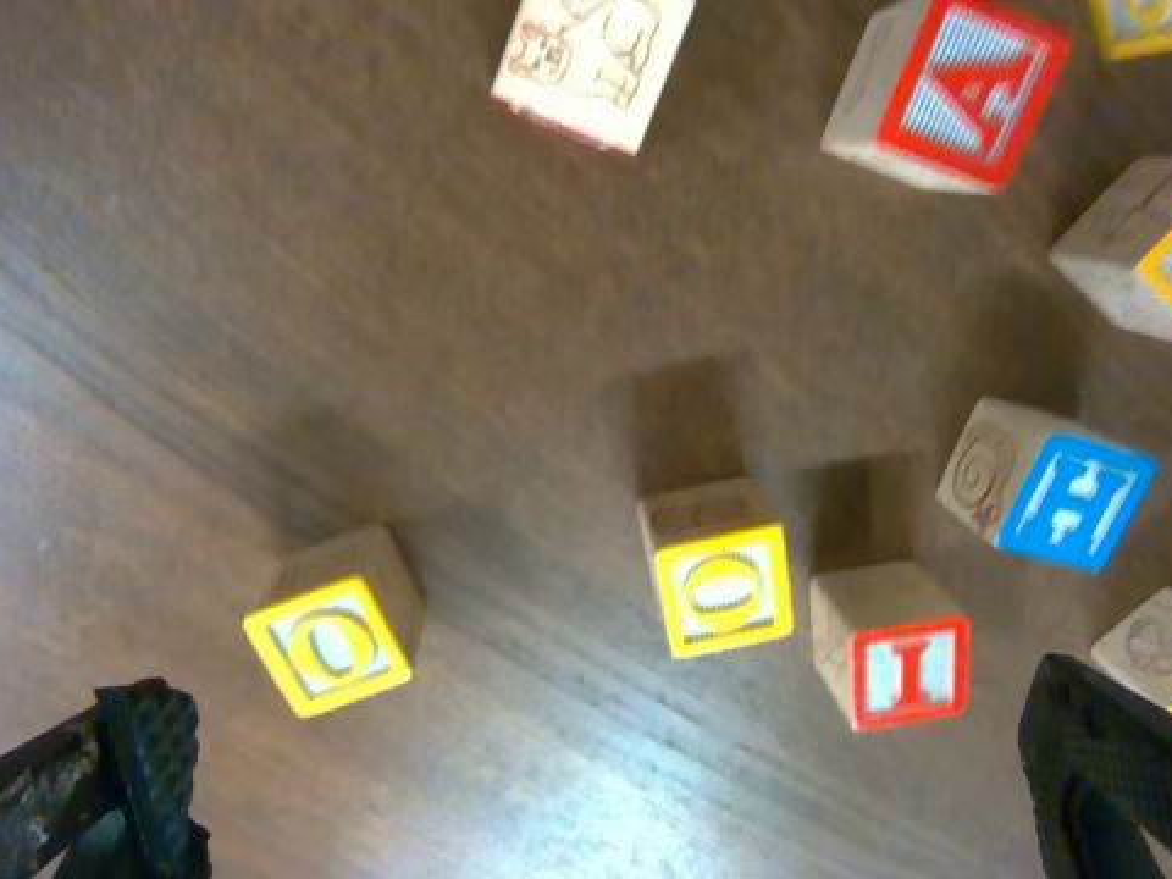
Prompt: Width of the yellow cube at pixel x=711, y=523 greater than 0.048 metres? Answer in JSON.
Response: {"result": false}

